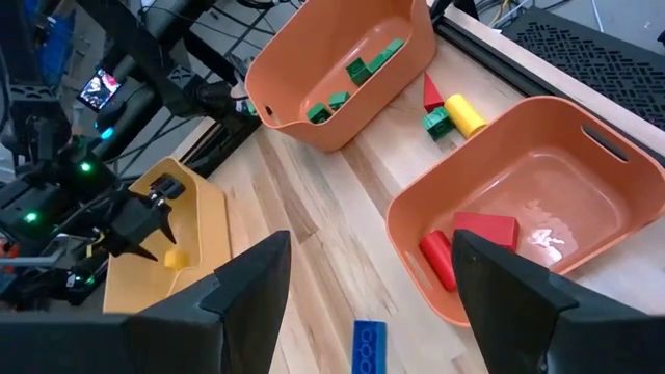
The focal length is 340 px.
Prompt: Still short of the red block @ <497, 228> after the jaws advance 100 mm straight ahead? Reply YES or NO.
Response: YES

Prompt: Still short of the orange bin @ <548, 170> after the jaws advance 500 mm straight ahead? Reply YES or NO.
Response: NO

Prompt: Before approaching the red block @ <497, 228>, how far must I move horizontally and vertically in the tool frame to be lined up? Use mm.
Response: right 149 mm / down 98 mm

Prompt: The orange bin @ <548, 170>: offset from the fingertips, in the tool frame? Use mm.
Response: right 212 mm / down 50 mm / forward 241 mm

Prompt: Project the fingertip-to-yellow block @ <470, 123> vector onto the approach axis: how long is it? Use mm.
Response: 304 mm

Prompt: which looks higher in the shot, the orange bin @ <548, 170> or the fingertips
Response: the orange bin @ <548, 170>

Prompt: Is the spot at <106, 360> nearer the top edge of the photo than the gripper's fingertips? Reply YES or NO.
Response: NO

